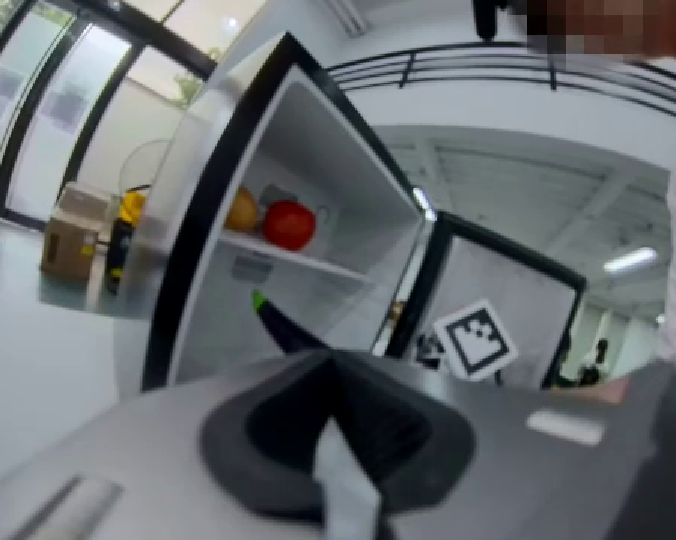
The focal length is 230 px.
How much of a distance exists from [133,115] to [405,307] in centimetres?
317.7

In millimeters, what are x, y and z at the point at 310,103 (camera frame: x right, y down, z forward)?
(-24, -156, 177)

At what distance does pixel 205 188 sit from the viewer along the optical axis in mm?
133

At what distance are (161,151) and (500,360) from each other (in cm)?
251.3

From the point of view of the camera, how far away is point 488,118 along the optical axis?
1.343 m

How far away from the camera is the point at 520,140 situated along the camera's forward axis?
4.213 feet

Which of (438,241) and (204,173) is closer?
(204,173)

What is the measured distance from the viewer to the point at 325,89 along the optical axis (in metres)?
0.169

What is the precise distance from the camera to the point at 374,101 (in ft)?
6.476

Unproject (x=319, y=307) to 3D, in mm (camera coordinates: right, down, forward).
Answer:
(-42, 89, 532)

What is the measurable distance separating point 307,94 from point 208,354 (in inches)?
17.86

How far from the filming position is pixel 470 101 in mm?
1445

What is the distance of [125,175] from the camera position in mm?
1431

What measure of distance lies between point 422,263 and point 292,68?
37.5cm

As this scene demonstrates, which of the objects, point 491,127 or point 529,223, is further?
point 529,223

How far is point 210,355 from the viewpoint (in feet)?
1.286

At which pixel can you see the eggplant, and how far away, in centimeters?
(282, 325), 26.1 centimeters

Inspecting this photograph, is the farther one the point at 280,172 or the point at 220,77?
the point at 220,77
